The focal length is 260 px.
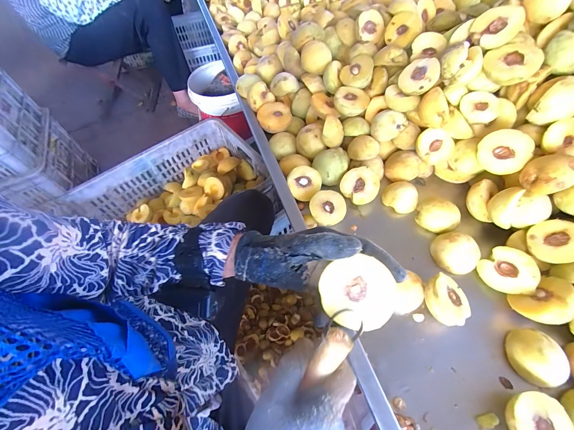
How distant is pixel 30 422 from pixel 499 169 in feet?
1.985

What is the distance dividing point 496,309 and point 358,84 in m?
0.456

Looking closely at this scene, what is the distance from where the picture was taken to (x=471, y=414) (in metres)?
0.325

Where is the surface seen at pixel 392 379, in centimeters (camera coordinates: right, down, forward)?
(14.0, 21.8, 35.0)

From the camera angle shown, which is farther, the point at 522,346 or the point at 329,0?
the point at 329,0

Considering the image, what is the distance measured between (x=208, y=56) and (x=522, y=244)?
1331 millimetres

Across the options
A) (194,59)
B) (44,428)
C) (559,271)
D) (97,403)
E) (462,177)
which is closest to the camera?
(44,428)

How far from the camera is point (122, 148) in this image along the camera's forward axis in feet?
4.511

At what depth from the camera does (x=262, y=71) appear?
64.6cm

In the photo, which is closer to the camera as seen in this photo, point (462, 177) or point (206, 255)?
point (206, 255)

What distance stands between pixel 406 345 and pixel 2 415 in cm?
40.3

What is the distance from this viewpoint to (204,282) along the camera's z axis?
1.023ft

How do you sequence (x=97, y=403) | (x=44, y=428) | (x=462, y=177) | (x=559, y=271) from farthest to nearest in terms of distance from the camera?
(x=462, y=177) → (x=559, y=271) → (x=97, y=403) → (x=44, y=428)

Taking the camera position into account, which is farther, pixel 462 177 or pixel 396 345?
pixel 462 177

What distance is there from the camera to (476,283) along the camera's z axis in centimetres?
41.0

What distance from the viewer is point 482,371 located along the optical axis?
1.133 feet

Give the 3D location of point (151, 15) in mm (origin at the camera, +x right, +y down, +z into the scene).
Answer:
(-518, -762, 1017)

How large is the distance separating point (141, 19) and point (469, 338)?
55.58 inches

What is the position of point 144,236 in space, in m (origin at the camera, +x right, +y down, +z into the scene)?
(-0.165, 0.025, 0.308)

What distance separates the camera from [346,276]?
245 mm

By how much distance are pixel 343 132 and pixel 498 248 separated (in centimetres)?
32.0

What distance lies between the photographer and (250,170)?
834 mm

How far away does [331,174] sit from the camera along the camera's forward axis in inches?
19.65
